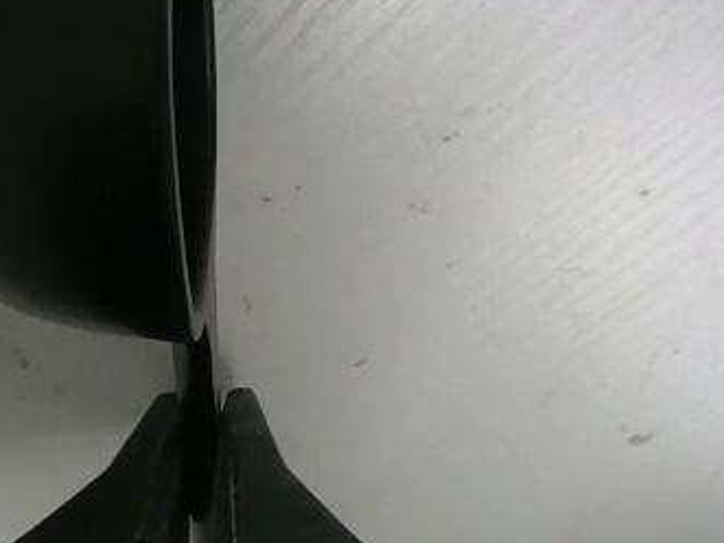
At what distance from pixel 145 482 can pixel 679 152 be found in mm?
103

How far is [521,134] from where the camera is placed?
13.9 centimetres

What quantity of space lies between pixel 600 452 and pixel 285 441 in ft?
0.247

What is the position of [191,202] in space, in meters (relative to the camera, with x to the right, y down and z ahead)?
(-0.023, -0.009, 0.116)

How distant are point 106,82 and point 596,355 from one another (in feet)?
0.419

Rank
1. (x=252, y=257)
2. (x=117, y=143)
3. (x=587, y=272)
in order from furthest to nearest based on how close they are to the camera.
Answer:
(x=587, y=272), (x=252, y=257), (x=117, y=143)

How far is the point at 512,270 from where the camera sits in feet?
0.514

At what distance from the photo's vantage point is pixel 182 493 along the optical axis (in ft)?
0.310

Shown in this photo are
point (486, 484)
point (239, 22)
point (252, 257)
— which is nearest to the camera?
point (239, 22)

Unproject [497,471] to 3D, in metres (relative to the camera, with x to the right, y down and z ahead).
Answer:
(0.029, 0.044, 0.193)

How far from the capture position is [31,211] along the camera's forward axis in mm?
79

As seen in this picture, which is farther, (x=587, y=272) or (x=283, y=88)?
(x=587, y=272)

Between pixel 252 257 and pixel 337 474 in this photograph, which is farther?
pixel 337 474

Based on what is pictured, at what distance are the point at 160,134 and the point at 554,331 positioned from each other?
0.110 metres

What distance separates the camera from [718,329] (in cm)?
18.3

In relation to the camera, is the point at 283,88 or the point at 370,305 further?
the point at 370,305

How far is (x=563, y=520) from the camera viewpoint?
8.38 inches

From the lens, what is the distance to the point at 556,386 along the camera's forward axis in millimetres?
180

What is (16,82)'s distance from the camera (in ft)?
0.246

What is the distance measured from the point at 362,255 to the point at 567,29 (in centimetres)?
4.6

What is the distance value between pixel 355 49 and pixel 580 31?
34 millimetres

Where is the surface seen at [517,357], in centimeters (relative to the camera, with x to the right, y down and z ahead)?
(2.9, 1.7, 17.1)

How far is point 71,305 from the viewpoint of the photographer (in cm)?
8.8
